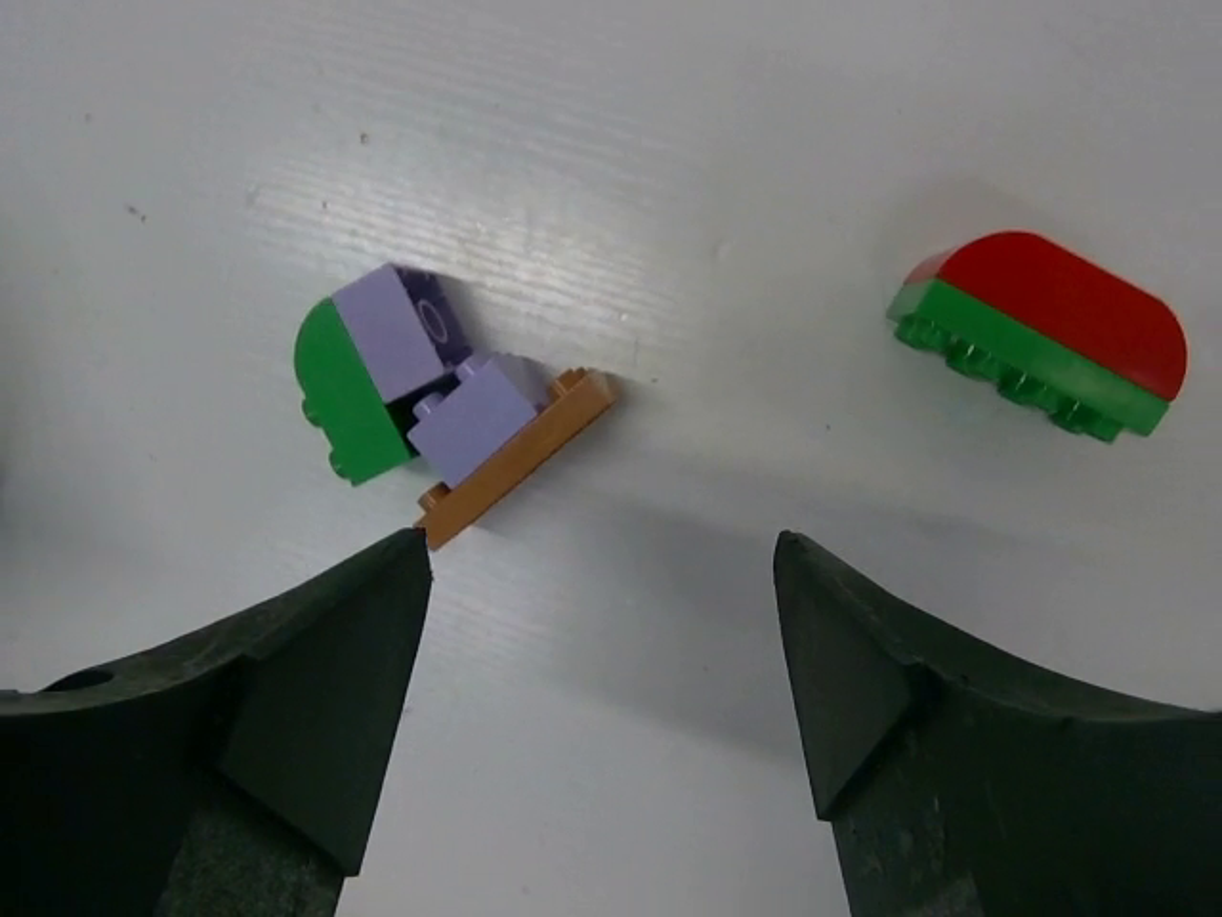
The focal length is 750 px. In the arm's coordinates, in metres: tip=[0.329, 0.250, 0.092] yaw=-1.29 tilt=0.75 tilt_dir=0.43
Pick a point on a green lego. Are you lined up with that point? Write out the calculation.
Green lego: at (982, 342)
Where the gripper would land if it went straight down: (645, 485)
Error right in the picture ≈ 0.085 m
Error up in the picture ≈ 0.042 m
Picture right, in the arm's axes = (cos(yaw), sin(yaw)) = (cos(-1.29), sin(-1.29)) = (0.277, -0.961)
Picture up, in the arm's axes = (-sin(yaw), cos(yaw)) = (0.961, 0.277)
Move = error right * picture right + error up * picture up = 0.085 * (0.277, -0.961) + 0.042 * (0.961, 0.277) = (0.064, -0.070) m
New position = tip + move = (0.329, 0.250) + (0.064, -0.070) = (0.393, 0.180) m
Length of the move = sqrt(0.064^2 + (-0.070)^2) = 0.095 m
Lined up (within 0.02 m)? 0.095 >= 0.02, so no
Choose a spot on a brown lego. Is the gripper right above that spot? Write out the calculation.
Brown lego: at (583, 392)
Where the gripper would land if it went straight down: (645, 485)
Error right in the picture ≈ -0.012 m
Error up in the picture ≈ 0.028 m
Picture right, in the arm's axes = (cos(yaw), sin(yaw)) = (cos(-1.29), sin(-1.29)) = (0.277, -0.961)
Picture up, in the arm's axes = (-sin(yaw), cos(yaw)) = (0.961, 0.277)
Move = error right * picture right + error up * picture up = -0.012 * (0.277, -0.961) + 0.028 * (0.961, 0.277) = (0.024, 0.019) m
New position = tip + move = (0.329, 0.250) + (0.024, 0.019) = (0.353, 0.269) m
Length of the move = sqrt(0.024^2 + 0.019^2) = 0.031 m
Lined up (within 0.02 m)? 0.031 >= 0.02, so no
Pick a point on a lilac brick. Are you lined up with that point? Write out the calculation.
Lilac brick: at (396, 314)
Where the gripper would land if it went straight down: (645, 485)
Error right in the picture ≈ -0.061 m
Error up in the picture ≈ 0.049 m
Picture right, in the arm's axes = (cos(yaw), sin(yaw)) = (cos(-1.29), sin(-1.29)) = (0.277, -0.961)
Picture up, in the arm's axes = (-sin(yaw), cos(yaw)) = (0.961, 0.277)
Move = error right * picture right + error up * picture up = -0.061 * (0.277, -0.961) + 0.049 * (0.961, 0.277) = (0.030, 0.072) m
New position = tip + move = (0.329, 0.250) + (0.030, 0.072) = (0.359, 0.322) m
Length of the move = sqrt(0.030^2 + 0.072^2) = 0.078 m
Lined up (within 0.02 m)? 0.078 >= 0.02, so no
